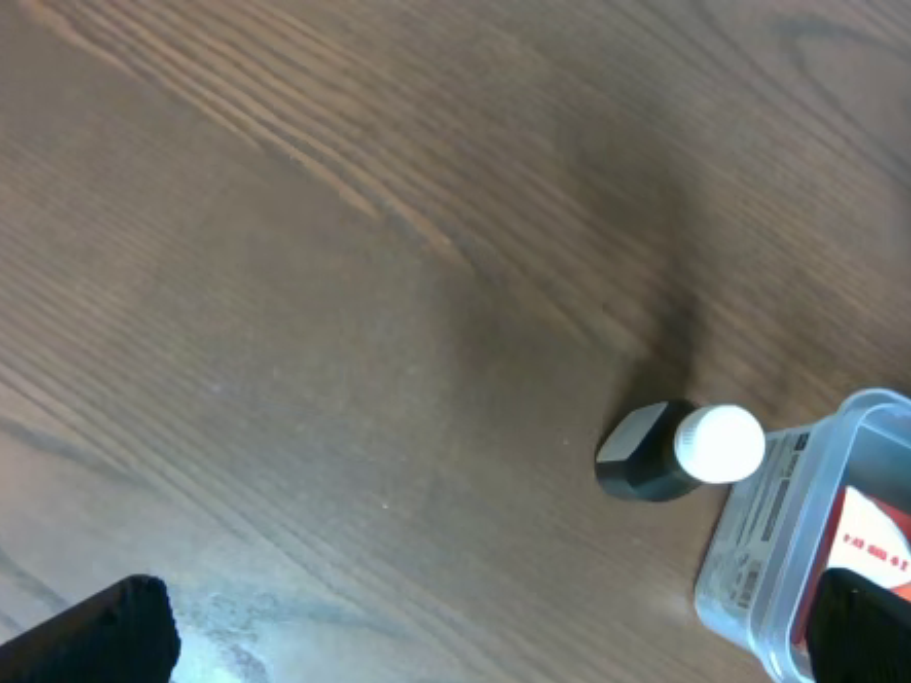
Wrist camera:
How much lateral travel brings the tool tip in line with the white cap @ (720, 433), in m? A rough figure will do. 0.09 m right
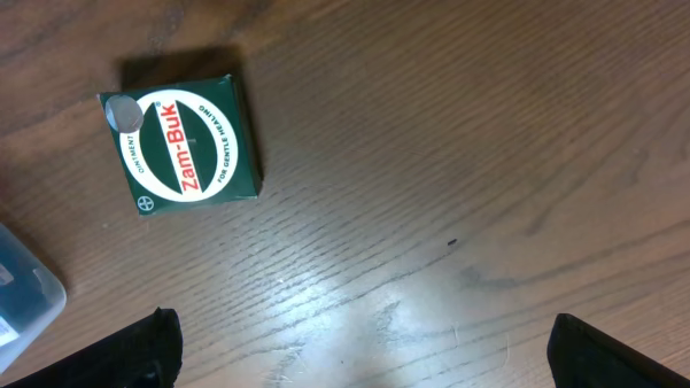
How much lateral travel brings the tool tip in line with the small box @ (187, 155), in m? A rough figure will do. 0.09 m left
